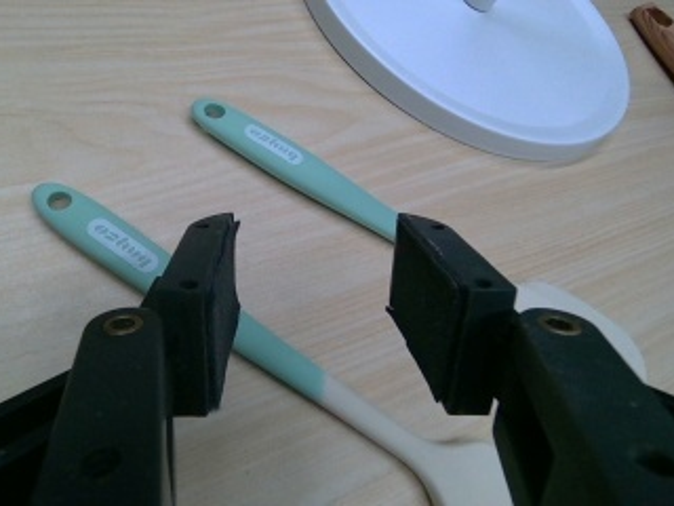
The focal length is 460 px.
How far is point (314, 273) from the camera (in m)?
0.163
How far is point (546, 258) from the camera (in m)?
0.202
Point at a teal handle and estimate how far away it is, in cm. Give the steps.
Pixel: (241, 131)
Endpoints: (287, 182), (307, 149)
Apparent size = √((307 - 287)² + (182 - 149)²) = 39 px
Actual size ≈ 1.5 cm
Distance from the camera = focal length · actual size / apparent size = 460 · 1.5 / 39 = 17.7 cm
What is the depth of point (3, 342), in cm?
12.5
